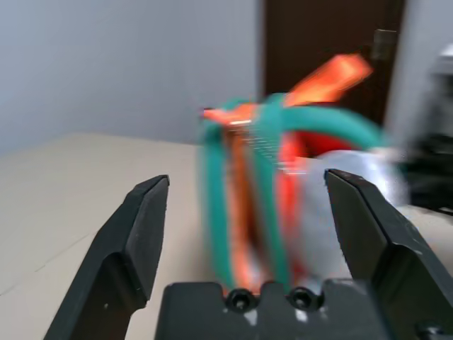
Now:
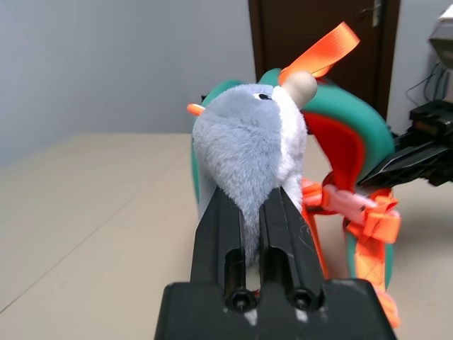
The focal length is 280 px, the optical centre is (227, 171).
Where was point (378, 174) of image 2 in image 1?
moved
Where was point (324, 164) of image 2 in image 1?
hidden
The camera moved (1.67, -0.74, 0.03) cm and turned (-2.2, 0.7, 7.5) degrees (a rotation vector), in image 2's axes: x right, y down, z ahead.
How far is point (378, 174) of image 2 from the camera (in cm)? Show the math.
In image 1: it moved, so can't triangulate
Depth: about 23.4 cm
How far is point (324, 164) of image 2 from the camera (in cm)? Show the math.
In image 1: hidden, so can't triangulate
Depth: about 67.7 cm
